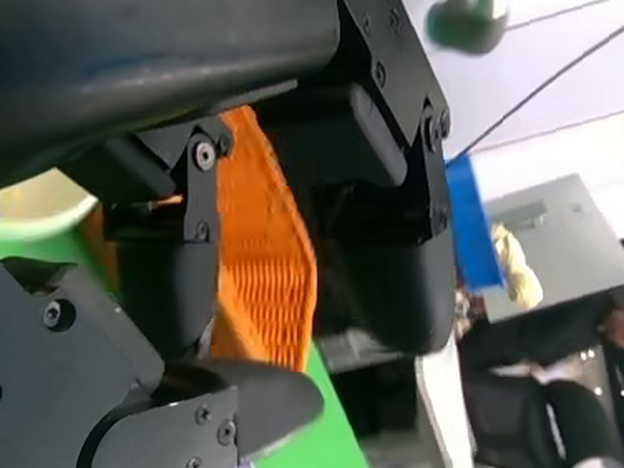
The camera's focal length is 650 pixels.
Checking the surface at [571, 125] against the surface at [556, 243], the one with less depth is the surface at [556, 243].
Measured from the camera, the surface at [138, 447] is 0.1 meters away.
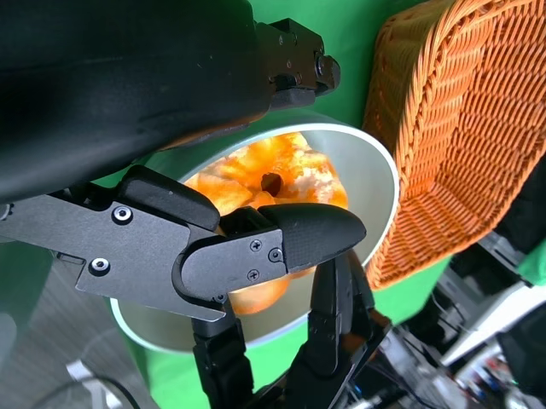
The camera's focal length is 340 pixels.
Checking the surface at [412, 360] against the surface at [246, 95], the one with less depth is the surface at [246, 95].
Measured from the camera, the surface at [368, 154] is 0.2 meters away.
